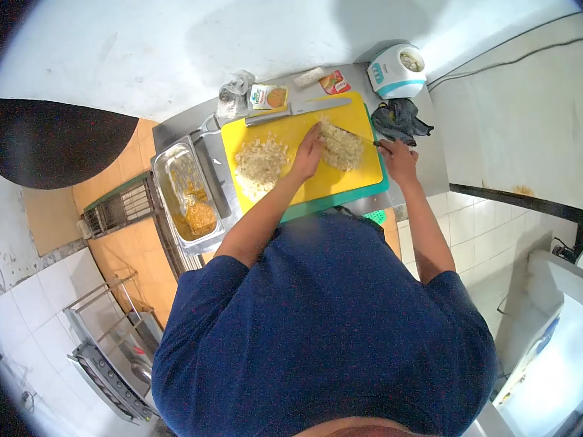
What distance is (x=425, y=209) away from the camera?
465 mm

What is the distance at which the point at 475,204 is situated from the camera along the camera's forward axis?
141.9cm

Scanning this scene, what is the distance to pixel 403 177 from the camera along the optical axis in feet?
1.633

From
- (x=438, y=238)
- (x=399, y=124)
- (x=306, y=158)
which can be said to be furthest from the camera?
(x=399, y=124)

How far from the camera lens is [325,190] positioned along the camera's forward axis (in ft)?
2.148

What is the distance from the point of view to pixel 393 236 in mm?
1356

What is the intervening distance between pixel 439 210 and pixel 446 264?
130.3 cm

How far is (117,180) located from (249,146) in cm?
159.1

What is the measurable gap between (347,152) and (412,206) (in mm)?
245

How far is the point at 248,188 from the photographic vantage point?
0.656 m

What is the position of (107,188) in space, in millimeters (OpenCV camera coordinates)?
(-1686, -270, 1510)

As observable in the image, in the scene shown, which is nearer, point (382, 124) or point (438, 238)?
point (438, 238)

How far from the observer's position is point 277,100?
62.3 centimetres

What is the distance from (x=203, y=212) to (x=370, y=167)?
1.788 feet

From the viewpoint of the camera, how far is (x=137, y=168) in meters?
1.435

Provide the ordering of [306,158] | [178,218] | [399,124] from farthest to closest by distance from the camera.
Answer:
1. [178,218]
2. [399,124]
3. [306,158]

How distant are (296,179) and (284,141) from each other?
175 millimetres

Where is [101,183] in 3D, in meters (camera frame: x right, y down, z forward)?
(-1.741, -0.307, 1.467)

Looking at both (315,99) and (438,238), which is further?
(315,99)

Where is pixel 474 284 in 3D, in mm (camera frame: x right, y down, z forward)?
(1648, 615, 1457)

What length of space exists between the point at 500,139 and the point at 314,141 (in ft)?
2.593

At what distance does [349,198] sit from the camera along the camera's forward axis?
67.2 cm
